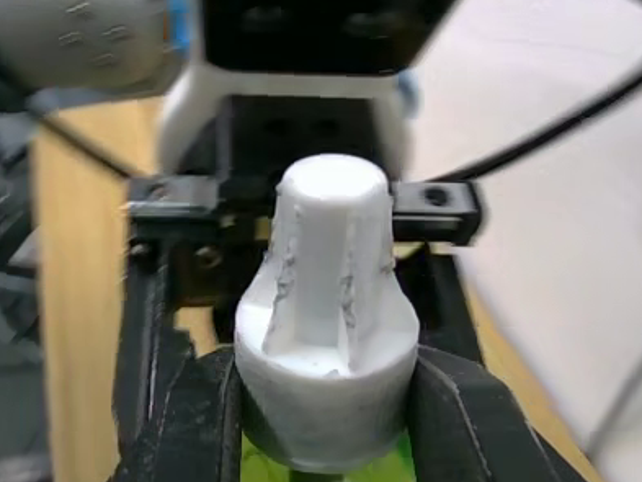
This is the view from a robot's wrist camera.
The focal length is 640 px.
In camera coordinates, the surface at column 531, row 332 has a depth of 44.1 cm.
In camera coordinates, the surface at column 343, row 330 has a depth of 8.5 cm.
In camera coordinates, the surface at column 133, row 401 has a depth of 11.8 cm.
In camera coordinates, the surface at column 414, row 20 has a depth of 12.3 cm.
